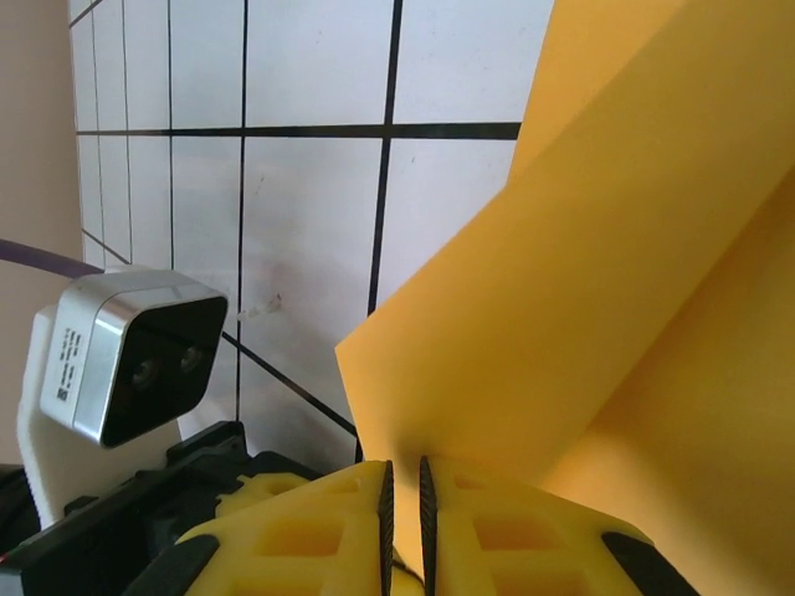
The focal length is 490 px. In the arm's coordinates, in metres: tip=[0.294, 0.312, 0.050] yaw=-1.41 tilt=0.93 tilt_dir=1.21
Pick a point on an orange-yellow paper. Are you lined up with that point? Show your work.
Orange-yellow paper: at (498, 353)
Where the gripper would land, going straight down: (419, 479)
Offset right in the image ≈ 0.015 m
Offset up in the image ≈ 0.026 m
Image right, in the arm's axes = (cos(yaw), sin(yaw)) = (cos(-1.41), sin(-1.41)) = (0.160, -0.987)
Image up, in the arm's axes = (-sin(yaw), cos(yaw)) = (0.987, 0.160)
Move = offset right · image right + offset up · image up = 0.015 · (0.160, -0.987) + 0.026 · (0.987, 0.160) = (0.028, -0.011) m
Goal = tip + move = (0.294, 0.312) + (0.028, -0.011) = (0.322, 0.301) m
Length of the move = √(0.028² + (-0.011)²) = 0.030 m
Lined up (within 0.02 m)? 0.030 ≥ 0.02, so no
